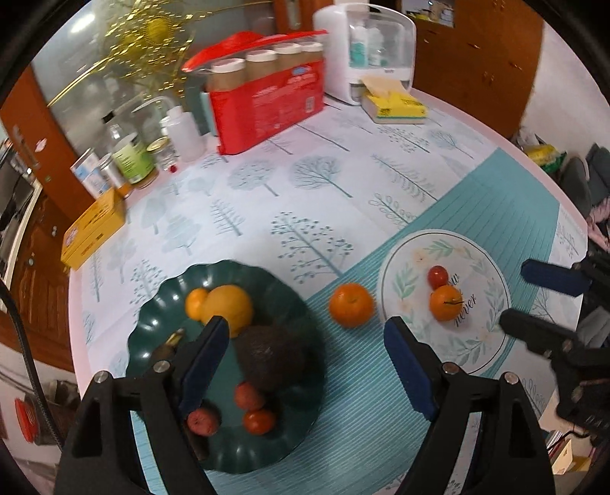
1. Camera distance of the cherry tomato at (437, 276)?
237mm
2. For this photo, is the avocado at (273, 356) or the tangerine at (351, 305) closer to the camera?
The avocado
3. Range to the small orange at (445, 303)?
209mm
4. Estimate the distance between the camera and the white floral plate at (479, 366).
195mm
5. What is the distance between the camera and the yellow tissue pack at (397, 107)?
408mm
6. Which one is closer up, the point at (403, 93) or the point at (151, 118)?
The point at (151, 118)
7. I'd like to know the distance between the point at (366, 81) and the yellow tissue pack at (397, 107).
91mm
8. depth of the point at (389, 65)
415mm
